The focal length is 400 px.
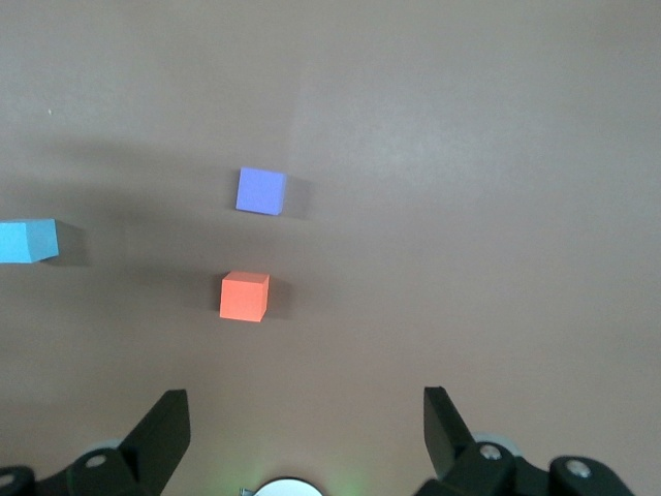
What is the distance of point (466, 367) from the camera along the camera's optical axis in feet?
2.232

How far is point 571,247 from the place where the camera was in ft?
2.105

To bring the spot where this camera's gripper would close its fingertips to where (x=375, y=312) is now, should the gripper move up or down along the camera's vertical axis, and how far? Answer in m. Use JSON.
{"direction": "down", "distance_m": 0.045}

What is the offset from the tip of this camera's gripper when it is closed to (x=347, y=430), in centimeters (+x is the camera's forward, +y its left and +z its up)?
(53.9, -3.6, -25.9)

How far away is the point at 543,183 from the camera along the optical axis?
62.4cm

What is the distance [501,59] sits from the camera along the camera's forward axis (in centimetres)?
59.1

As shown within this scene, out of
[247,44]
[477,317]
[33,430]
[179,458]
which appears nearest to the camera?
[179,458]

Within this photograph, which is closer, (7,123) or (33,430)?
(7,123)

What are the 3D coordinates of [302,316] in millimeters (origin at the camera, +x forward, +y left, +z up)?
(667, 52, -112)

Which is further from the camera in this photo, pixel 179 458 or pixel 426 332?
pixel 426 332

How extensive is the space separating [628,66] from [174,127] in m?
0.691

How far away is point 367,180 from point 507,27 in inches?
11.89

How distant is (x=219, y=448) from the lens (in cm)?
71.2

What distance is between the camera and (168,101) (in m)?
0.606

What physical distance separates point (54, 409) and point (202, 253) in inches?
15.66

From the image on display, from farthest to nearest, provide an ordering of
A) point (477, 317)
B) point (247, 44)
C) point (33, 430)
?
point (33, 430)
point (477, 317)
point (247, 44)

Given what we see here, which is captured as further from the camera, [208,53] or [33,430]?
[33,430]

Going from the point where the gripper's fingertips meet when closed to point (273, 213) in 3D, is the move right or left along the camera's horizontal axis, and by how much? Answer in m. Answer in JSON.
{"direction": "left", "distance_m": 0.075}

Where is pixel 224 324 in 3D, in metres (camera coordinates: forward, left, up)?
(0.670, 0.182, -0.126)

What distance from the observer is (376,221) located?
637 mm

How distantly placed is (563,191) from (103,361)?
2.663ft

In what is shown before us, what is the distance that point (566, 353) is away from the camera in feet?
2.212

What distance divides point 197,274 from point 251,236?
0.364 feet

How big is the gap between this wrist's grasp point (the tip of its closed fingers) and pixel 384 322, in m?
0.517

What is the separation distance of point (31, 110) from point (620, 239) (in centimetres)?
94.9

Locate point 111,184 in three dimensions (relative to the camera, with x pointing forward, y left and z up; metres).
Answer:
(0.630, 0.353, 0.103)

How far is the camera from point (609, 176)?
0.620 meters
